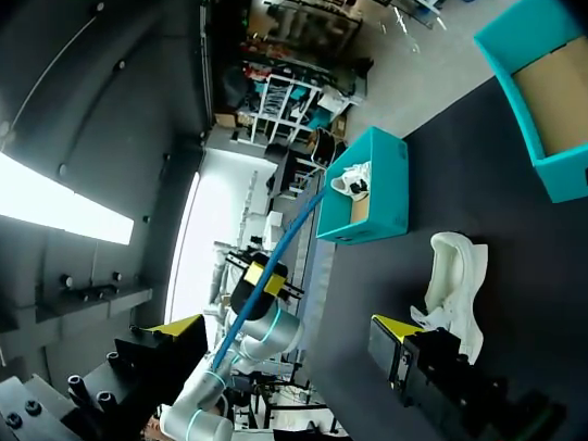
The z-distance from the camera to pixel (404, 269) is 54.6 centimeters.
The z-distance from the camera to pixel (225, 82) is 284.6 centimeters.
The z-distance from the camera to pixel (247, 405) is 361.5 centimeters.
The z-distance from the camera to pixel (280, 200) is 464.6 centimeters.
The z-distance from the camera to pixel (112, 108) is 210.1 centimeters.
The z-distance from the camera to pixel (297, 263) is 161.4 centimeters.
